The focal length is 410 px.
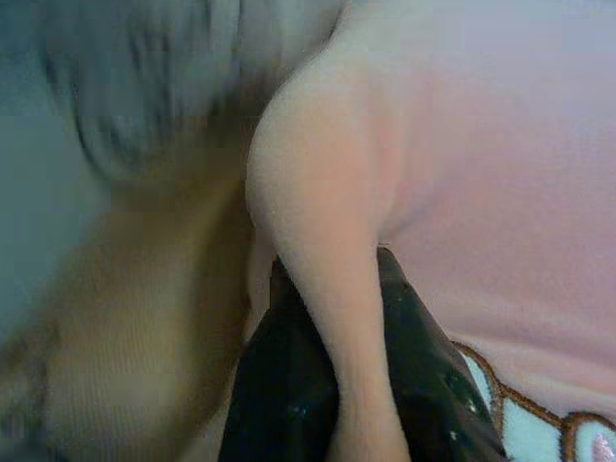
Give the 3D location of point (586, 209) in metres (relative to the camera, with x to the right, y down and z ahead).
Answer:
(0.070, -0.005, 0.102)

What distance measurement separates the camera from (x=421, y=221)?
0.097 meters

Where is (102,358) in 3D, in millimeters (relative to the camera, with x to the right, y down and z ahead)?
(-46, 28, 90)

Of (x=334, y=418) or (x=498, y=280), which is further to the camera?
(x=498, y=280)

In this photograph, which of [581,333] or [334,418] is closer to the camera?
[334,418]

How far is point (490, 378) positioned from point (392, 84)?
71mm

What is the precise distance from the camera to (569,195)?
10.2 cm

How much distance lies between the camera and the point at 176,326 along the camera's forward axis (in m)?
0.098

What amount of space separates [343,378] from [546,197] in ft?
0.245

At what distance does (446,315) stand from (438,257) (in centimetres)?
1.4

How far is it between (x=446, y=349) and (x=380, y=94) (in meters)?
0.056

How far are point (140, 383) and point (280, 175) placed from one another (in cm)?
5.8

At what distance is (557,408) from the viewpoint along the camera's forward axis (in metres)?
0.091

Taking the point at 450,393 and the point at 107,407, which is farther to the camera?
the point at 107,407

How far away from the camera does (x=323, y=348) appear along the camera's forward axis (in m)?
0.061

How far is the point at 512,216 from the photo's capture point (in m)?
0.100

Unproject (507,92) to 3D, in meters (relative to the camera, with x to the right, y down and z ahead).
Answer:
(0.051, -0.036, 0.103)

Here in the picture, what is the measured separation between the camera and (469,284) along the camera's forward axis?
0.097 meters

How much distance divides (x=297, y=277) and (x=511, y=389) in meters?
0.062

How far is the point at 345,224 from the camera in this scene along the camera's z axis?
0.066 meters

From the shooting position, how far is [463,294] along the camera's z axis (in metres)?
0.097
